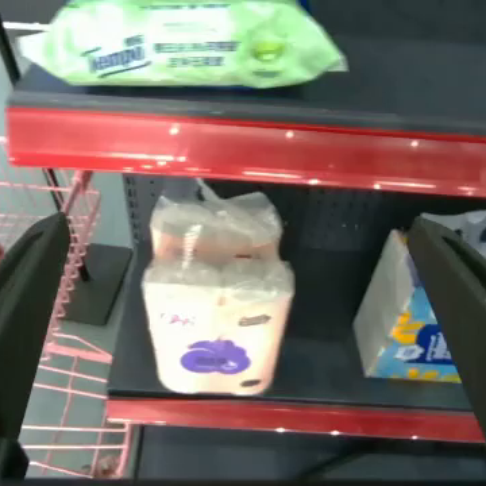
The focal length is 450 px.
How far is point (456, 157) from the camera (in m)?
0.29
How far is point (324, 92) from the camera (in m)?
0.31
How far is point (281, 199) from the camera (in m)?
0.71
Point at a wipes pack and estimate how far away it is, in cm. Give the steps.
Pixel: (118, 42)
Opposite edges: (19, 43), (332, 43)
Span in pixels = 332 - 19 = 313 px
Physical span: about 19.3 cm
Depth = focal length * physical span / span in pixels = 450 * 19.3 / 313 = 27.7 cm
